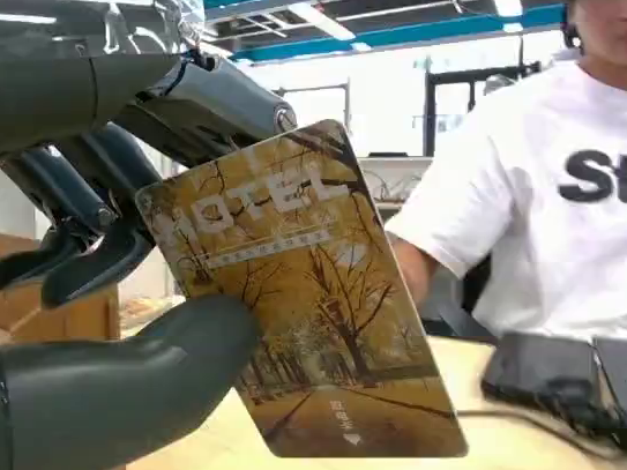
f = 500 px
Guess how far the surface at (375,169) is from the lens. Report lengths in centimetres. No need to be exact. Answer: About 255cm.
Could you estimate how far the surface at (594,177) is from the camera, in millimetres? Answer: Somewhere near 674mm.
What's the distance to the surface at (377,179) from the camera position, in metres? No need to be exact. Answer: Looks like 2.54m.
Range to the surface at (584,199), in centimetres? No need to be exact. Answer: Maybe 68cm.
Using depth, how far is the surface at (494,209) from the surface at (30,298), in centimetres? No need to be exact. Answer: 61cm or so.
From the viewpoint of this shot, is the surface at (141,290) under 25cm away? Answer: No
